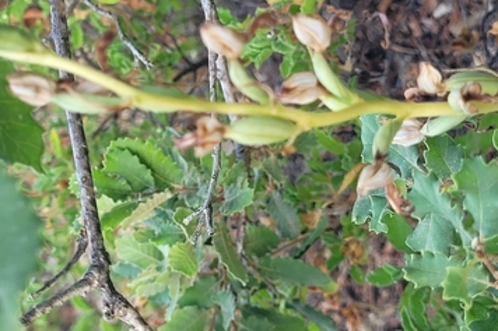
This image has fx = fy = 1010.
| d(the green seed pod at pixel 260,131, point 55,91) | 1.4 inches |
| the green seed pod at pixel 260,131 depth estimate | 6.9 inches |
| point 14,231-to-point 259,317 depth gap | 6.8 inches |
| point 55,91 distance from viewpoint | 6.8 inches |
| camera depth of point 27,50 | 6.8 inches |
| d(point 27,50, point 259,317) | 7.7 inches |
